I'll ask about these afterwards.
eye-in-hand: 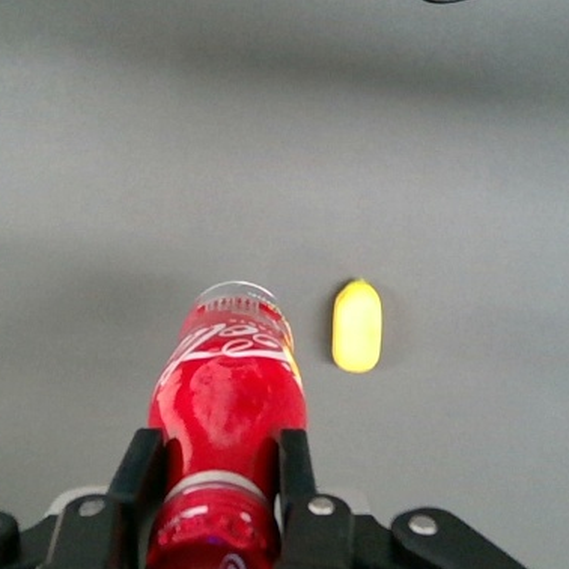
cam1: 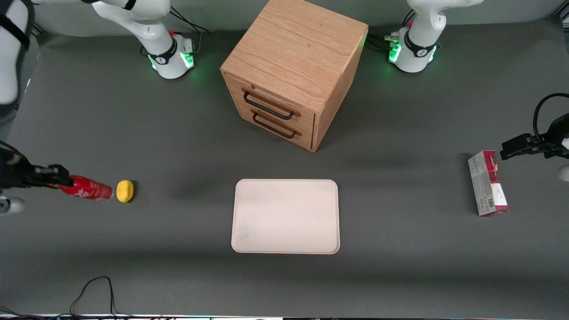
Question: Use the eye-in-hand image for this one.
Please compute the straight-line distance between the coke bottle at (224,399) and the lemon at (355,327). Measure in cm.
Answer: My estimate is 39.0 centimeters.

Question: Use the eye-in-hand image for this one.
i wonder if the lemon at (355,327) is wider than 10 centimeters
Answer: No

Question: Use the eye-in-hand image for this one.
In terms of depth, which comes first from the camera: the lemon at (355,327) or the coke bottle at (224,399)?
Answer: The coke bottle is closest.

